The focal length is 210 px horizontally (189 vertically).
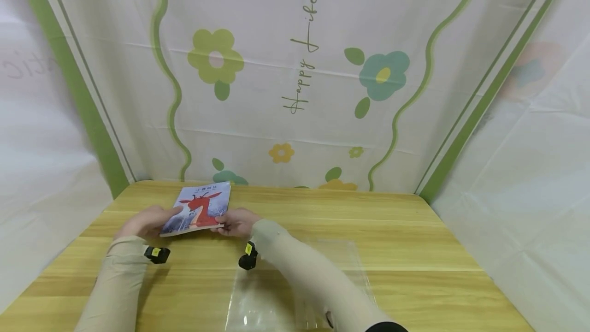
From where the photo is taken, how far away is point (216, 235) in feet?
1.755

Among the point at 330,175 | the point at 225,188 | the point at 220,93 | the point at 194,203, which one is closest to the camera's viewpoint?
the point at 220,93

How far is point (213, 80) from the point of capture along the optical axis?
1.725 ft

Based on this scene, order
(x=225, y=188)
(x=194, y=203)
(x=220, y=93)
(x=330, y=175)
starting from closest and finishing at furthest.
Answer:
(x=220, y=93), (x=194, y=203), (x=225, y=188), (x=330, y=175)

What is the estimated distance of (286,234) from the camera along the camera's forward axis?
41.1 centimetres

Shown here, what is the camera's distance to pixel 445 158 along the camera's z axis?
70.3 centimetres

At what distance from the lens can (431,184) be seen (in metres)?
0.761

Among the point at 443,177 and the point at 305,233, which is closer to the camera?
the point at 305,233

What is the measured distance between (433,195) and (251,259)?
665 millimetres

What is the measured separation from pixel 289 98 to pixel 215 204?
1.239 ft

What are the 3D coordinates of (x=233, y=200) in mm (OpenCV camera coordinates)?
(-195, 118, 672)

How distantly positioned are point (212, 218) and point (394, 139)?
58.3cm

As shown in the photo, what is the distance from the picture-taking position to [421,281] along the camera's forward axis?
1.646 ft

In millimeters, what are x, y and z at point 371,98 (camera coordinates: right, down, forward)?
(209, -205, 583)

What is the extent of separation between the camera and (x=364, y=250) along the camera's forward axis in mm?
560

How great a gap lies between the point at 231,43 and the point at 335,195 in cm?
56.6

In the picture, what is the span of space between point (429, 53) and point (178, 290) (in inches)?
32.22

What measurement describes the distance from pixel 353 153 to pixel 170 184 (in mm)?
605

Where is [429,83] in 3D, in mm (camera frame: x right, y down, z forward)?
(355, -243, 567)

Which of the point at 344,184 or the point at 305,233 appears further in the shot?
the point at 344,184

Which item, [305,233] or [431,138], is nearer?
[305,233]

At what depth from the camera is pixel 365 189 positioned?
78.5cm

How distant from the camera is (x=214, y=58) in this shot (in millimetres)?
497
